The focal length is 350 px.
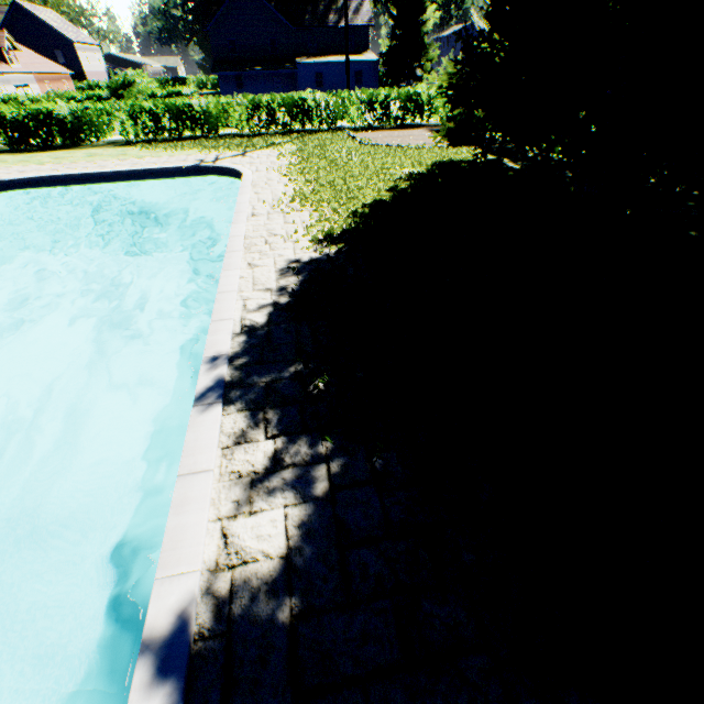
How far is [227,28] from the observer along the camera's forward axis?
43000 mm

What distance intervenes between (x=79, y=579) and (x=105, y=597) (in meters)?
0.51

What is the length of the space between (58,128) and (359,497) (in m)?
24.7

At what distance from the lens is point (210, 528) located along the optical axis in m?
2.79

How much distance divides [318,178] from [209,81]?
245ft

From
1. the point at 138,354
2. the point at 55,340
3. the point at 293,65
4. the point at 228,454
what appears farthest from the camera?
the point at 293,65

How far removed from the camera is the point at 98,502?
546 centimetres

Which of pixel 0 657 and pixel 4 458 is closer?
pixel 0 657

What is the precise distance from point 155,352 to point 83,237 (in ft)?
31.8

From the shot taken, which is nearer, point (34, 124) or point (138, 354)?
point (138, 354)

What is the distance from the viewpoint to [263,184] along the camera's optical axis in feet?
36.8

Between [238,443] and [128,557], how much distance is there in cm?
303

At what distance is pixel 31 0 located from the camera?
66438 mm

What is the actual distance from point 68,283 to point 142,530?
11421 millimetres

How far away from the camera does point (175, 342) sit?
9.08m

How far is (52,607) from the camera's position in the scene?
4.32m

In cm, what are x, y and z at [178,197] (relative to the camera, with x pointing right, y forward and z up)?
(-701, 1425, 626)

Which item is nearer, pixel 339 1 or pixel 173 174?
pixel 173 174

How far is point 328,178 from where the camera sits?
11305 mm

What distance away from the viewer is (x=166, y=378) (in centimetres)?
788

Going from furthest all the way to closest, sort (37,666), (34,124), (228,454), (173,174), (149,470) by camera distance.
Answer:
(34,124) > (173,174) > (149,470) > (37,666) > (228,454)

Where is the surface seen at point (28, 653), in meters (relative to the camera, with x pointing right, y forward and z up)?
(-3.65, 3.96, -3.40)

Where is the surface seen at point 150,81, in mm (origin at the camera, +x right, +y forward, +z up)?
(-21486, 37469, 28746)
